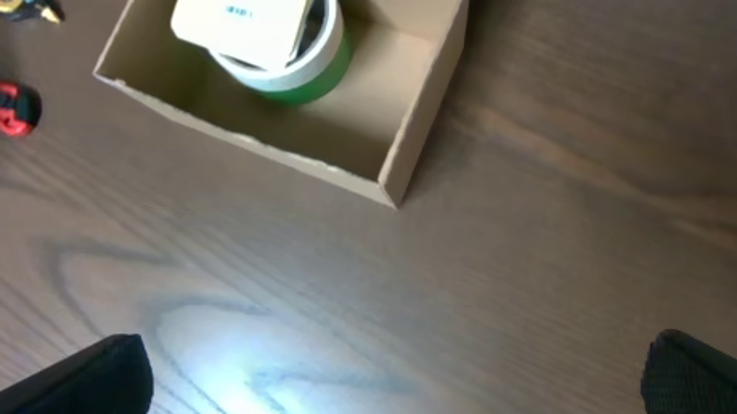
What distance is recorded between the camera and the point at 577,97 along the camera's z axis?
37.2 cm

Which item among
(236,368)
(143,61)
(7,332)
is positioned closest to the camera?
(143,61)

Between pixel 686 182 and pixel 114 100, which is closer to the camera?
pixel 686 182

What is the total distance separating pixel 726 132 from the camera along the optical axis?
35.4cm

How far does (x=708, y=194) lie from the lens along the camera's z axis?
35.0cm

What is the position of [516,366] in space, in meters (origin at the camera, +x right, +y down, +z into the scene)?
(0.101, 0.108, 0.354)

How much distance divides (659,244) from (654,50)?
0.471 ft

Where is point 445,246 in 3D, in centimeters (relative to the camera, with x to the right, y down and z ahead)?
(5.5, 2.8, 37.2)

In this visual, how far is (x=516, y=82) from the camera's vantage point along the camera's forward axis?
380 mm

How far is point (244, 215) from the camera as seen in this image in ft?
1.296

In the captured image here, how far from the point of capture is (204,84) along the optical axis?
0.412 m

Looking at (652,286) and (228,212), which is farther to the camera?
(228,212)

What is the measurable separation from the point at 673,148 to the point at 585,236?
0.091m

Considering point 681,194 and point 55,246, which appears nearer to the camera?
point 681,194

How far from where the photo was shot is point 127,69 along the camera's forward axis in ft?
1.088

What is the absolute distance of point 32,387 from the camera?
7.8 cm

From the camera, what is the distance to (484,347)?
0.359 meters

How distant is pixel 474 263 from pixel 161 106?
22.8 centimetres

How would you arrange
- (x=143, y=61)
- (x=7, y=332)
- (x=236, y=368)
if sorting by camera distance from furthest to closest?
(x=7, y=332) → (x=236, y=368) → (x=143, y=61)

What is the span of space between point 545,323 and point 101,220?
0.338 m

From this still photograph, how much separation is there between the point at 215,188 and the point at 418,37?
19.3 centimetres

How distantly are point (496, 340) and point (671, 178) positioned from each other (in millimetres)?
168

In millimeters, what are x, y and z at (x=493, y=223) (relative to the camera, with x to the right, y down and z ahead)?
(89, 12, 369)
